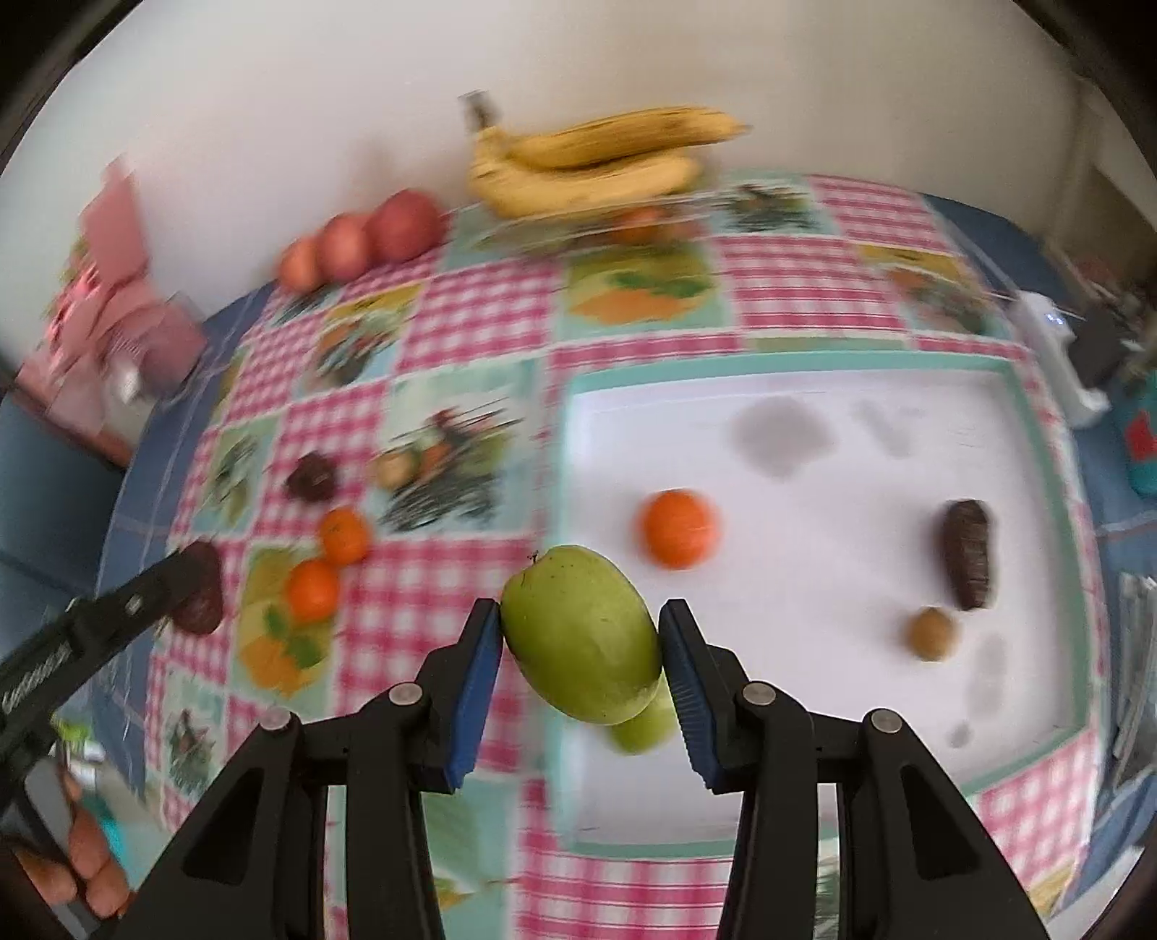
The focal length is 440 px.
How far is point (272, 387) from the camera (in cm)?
35.2
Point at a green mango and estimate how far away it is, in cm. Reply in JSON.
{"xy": [585, 633], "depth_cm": 10.2}
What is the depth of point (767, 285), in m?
0.263
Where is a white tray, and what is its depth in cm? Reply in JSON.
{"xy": [796, 572], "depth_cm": 19.3}
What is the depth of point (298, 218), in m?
0.400
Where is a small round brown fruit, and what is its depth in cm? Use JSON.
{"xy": [933, 633], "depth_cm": 14.5}
